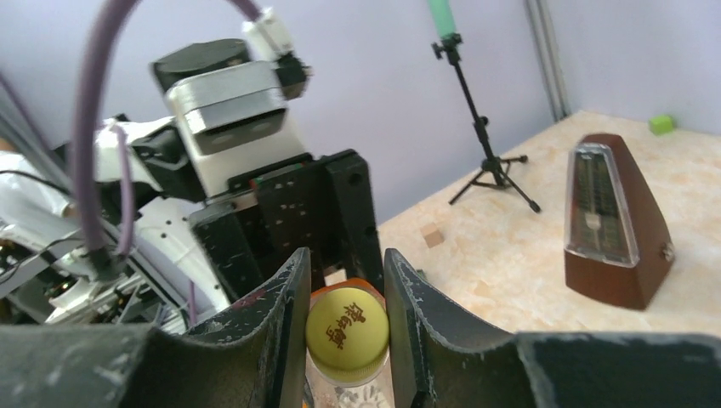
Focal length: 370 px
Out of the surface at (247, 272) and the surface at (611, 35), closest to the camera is the surface at (247, 272).
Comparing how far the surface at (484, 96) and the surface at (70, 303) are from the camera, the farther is the surface at (70, 303).
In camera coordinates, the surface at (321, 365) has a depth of 11.7cm.
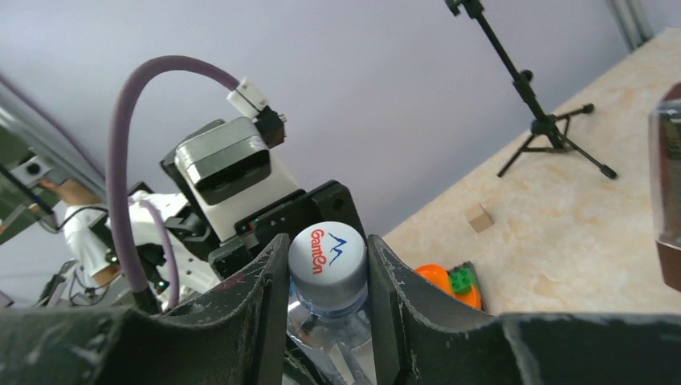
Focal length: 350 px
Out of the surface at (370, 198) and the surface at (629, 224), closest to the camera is the surface at (629, 224).
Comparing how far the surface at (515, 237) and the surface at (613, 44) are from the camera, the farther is the surface at (613, 44).
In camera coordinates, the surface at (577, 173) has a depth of 52.3cm.
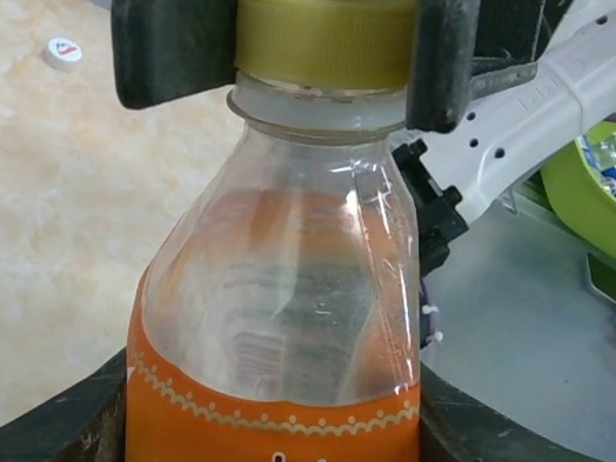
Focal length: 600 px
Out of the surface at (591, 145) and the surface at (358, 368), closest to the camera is the surface at (358, 368).
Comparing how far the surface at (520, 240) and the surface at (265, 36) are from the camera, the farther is the surface at (520, 240).
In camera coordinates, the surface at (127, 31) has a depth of 7.0cm.
